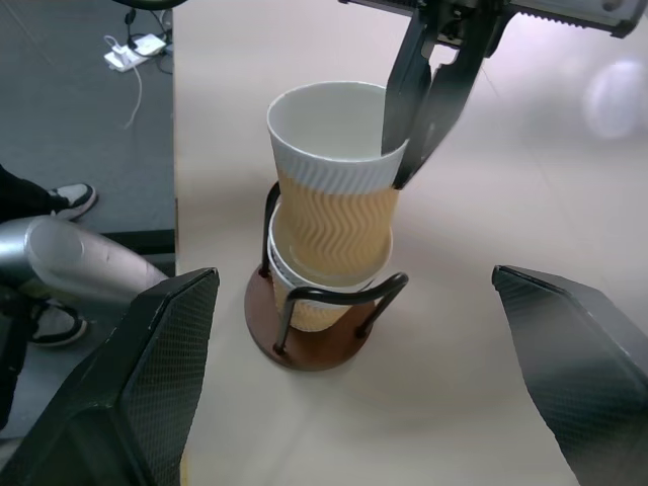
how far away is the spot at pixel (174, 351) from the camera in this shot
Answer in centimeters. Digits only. 7.4
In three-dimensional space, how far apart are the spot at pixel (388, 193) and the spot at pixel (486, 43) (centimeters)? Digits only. 7.1
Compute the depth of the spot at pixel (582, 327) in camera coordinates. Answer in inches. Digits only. 2.8
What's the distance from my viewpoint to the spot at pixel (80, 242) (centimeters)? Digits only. 47.2
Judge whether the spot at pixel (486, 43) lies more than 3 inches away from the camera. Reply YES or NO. YES
